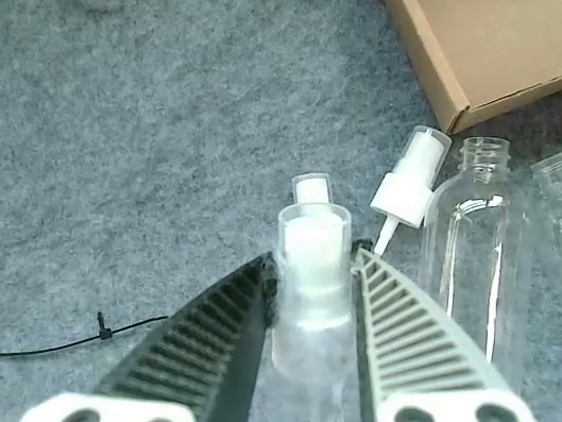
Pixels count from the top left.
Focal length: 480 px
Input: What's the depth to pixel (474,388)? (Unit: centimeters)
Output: 8.3cm
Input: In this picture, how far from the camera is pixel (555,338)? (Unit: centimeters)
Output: 20.1cm
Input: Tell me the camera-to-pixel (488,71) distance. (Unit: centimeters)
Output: 20.7cm
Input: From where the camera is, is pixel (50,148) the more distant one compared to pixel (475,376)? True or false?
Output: True
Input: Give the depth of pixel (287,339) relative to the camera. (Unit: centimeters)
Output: 13.0cm
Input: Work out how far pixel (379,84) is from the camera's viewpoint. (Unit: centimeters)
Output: 22.1cm
